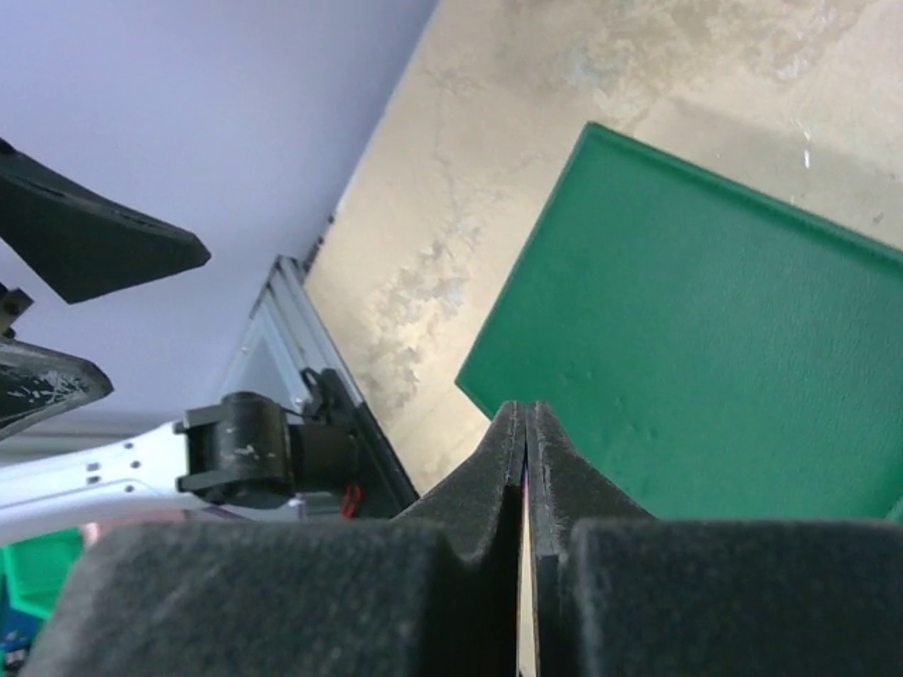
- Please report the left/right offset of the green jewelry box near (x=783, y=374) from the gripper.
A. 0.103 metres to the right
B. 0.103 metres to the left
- A. 0.103 metres to the right
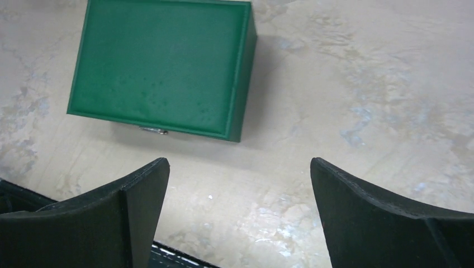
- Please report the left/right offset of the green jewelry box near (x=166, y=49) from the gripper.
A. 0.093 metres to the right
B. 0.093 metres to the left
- B. 0.093 metres to the left
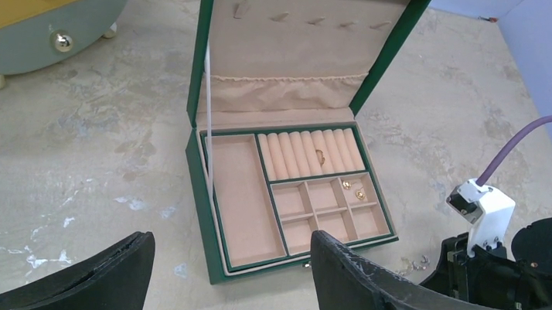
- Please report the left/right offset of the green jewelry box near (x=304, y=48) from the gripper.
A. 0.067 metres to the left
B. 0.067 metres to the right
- B. 0.067 metres to the right
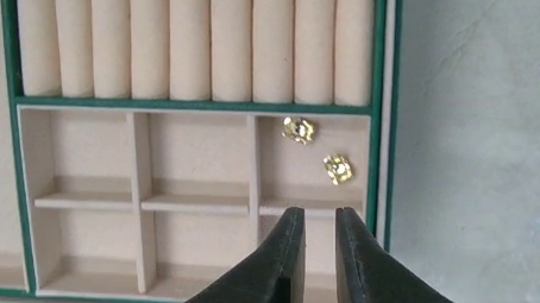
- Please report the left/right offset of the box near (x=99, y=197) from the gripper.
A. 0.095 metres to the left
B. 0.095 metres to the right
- A. 0.095 metres to the left
